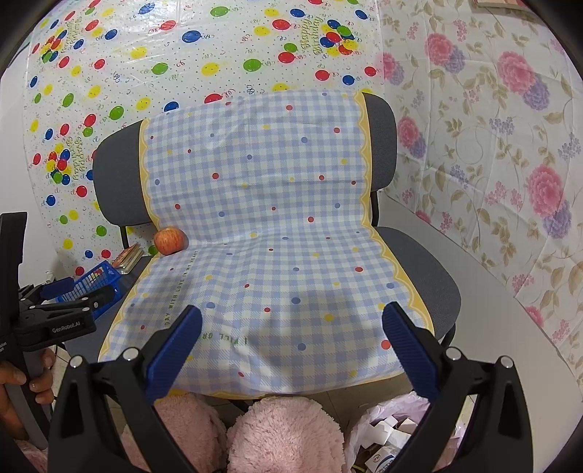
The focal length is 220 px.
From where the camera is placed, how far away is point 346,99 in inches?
18.02

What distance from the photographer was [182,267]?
1.503 ft

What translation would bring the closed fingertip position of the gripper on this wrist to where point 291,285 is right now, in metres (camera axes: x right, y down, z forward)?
(-0.001, 0.034, 0.264)

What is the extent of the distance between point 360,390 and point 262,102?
88.0 centimetres

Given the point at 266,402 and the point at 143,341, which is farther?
the point at 143,341

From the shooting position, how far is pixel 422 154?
58.3 cm

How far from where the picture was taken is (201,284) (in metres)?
0.39

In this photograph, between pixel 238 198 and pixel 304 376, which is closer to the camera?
pixel 304 376

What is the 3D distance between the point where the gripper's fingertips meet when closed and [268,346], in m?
0.20

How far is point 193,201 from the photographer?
50.0 centimetres

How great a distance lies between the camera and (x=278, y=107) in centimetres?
45.5

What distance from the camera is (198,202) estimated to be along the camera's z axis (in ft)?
1.65

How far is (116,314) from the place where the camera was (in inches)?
13.28

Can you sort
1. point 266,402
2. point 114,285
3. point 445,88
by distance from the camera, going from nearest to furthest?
point 266,402 < point 114,285 < point 445,88

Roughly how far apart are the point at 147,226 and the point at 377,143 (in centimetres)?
74.3

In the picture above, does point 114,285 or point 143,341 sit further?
point 114,285

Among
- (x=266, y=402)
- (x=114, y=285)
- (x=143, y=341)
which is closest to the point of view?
(x=266, y=402)

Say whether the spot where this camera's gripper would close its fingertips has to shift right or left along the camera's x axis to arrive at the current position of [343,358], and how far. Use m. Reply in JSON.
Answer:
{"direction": "right", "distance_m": 0.070}

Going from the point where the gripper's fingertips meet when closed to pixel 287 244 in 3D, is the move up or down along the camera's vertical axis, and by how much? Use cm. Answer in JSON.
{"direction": "up", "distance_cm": 4.0}

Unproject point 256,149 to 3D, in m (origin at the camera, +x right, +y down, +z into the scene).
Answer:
(-0.078, -0.219, 0.475)

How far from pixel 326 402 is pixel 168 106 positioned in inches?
39.97

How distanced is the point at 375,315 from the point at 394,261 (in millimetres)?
150

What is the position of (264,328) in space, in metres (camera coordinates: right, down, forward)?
(-0.039, 0.121, 0.313)

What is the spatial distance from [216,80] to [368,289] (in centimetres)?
65.3

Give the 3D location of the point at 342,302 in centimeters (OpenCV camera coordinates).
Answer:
(8.4, 9.3, 35.3)

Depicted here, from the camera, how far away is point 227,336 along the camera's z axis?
0.30 meters

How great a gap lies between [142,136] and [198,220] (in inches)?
11.00
